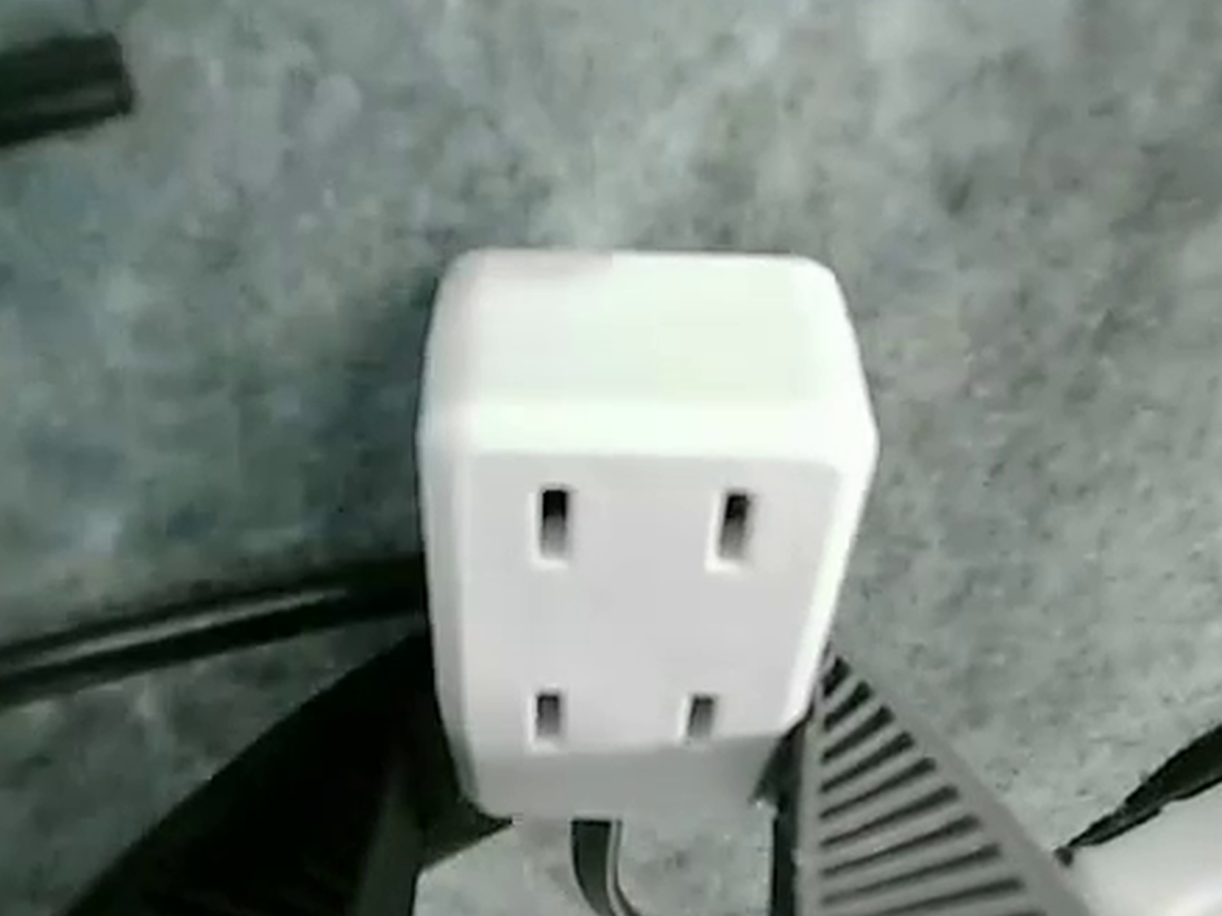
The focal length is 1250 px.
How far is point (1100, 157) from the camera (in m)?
0.106
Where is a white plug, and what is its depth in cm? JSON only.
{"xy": [652, 435], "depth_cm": 8.4}
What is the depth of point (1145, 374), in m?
0.127
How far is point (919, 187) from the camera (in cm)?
10.2
